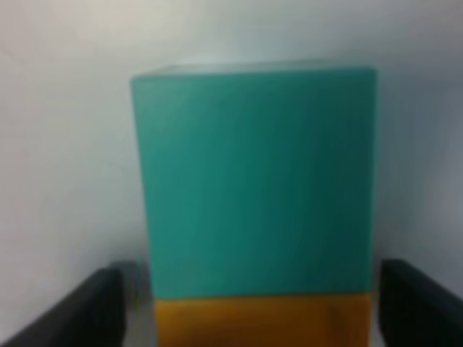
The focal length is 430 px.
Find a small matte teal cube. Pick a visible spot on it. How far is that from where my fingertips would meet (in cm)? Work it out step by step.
Where the fingertips would meet: pixel (246, 288), depth ≈ 12.0 cm
Small matte teal cube: pixel (256, 152), depth ≈ 8.1 cm
Ahead = object depth − fingertip depth = 8.1 − 12.0 = -3.9 cm
Right of the fingertips ≈ 0.0 cm
Down from the fingertips ≈ -3.5 cm
Distance = √(ahead² + right² + down²) = √((-3.9)² + 0.0² + (-3.5)²) = 5.2 cm
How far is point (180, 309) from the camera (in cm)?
9.0
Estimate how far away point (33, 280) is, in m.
0.118
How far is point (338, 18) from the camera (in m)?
0.101
